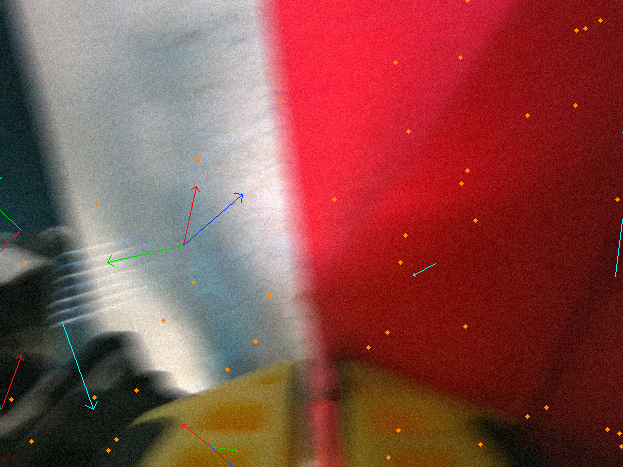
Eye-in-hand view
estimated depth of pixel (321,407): 4.2 inches
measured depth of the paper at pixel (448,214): 2.4 inches
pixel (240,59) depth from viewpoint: 4.1 inches
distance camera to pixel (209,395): 2.8 inches
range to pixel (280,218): 4.2 inches
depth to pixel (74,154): 13.7 inches
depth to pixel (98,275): 16.5 inches
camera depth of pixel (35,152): 19.7 inches
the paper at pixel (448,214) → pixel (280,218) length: 2.2 inches
